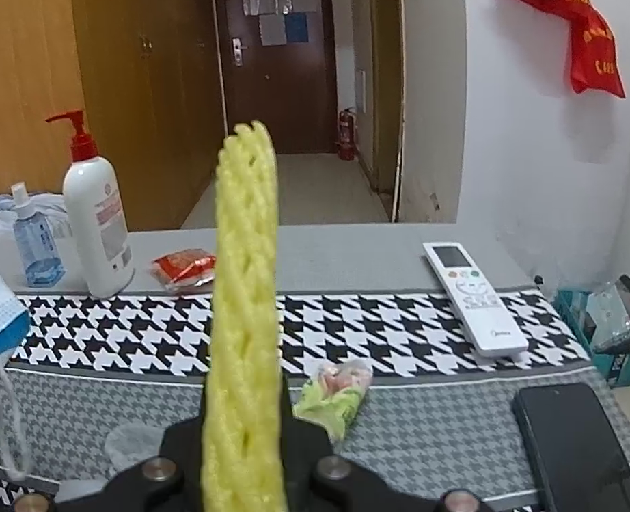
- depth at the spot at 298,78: 3.56 metres.
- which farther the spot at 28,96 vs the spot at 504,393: The spot at 28,96.
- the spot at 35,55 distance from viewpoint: 1.13 metres.
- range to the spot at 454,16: 1.15 metres.
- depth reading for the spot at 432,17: 1.35 metres.
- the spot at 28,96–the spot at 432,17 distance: 1.53 metres.
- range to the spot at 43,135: 1.28 metres.
